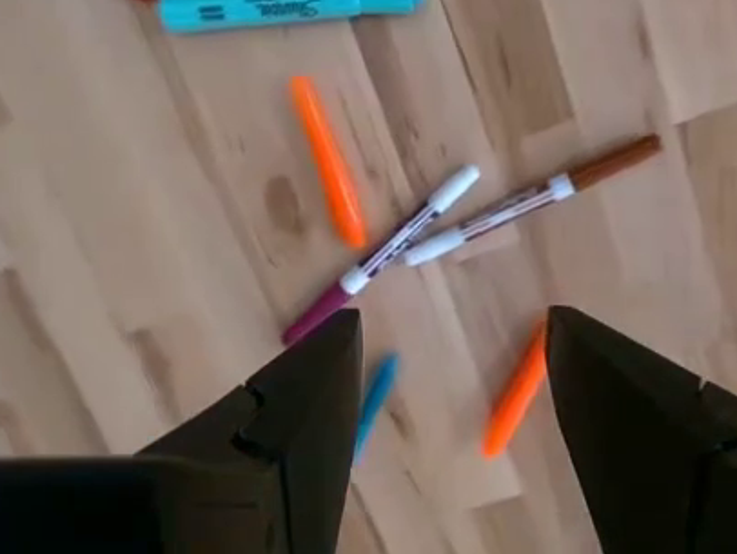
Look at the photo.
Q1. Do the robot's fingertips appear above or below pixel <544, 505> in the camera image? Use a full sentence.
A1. The robot's fingertips appear above pixel <544, 505> in the camera image.

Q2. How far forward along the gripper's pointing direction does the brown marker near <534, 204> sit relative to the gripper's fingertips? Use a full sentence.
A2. Counting only the direction the gripper points, the brown marker near <534, 204> is ahead of the jaw tips by 18.7 cm.

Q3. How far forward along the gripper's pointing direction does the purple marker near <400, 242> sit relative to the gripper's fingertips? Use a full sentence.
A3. Counting only the direction the gripper points, the purple marker near <400, 242> is ahead of the jaw tips by 18.5 cm.

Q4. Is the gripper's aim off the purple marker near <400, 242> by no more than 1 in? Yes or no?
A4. No.

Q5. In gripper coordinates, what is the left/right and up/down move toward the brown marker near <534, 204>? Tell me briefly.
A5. Move the gripper 5.6 cm right and 3.7 cm down.

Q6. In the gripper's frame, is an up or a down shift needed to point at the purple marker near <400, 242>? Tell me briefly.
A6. Move the gripper down.

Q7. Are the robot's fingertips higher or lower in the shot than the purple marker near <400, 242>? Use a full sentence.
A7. The robot's fingertips are lower in the shot.

